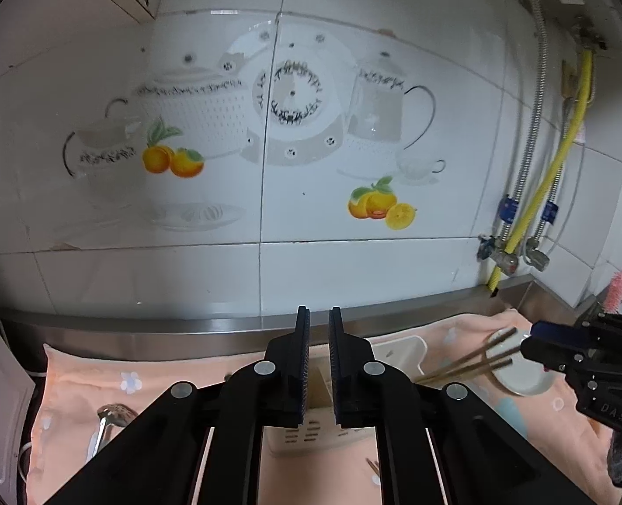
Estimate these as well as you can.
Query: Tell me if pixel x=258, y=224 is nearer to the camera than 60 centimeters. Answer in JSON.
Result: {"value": true}
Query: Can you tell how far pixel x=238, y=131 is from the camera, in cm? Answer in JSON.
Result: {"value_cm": 23.3}
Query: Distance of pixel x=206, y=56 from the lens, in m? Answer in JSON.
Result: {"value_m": 0.186}
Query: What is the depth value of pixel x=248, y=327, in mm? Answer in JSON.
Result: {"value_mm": 330}
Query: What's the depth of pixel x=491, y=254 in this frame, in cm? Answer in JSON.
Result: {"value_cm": 39.3}
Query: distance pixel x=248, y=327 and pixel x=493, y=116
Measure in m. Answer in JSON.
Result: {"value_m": 0.452}
